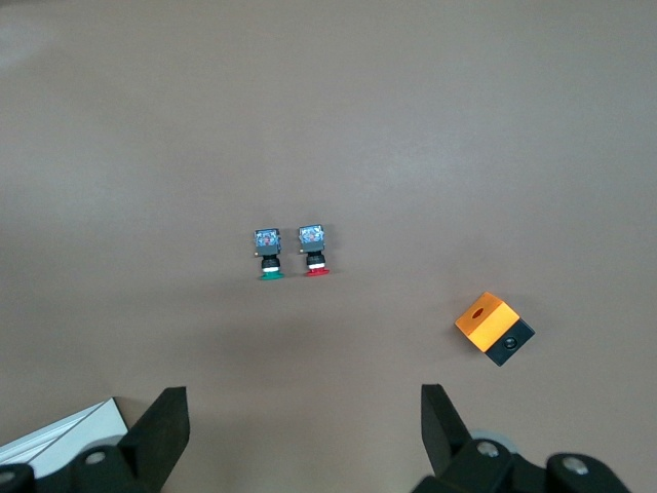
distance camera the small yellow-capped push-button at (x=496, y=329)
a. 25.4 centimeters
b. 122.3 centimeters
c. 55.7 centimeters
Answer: c. 55.7 centimeters
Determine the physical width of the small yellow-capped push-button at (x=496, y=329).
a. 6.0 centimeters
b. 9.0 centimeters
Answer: b. 9.0 centimeters
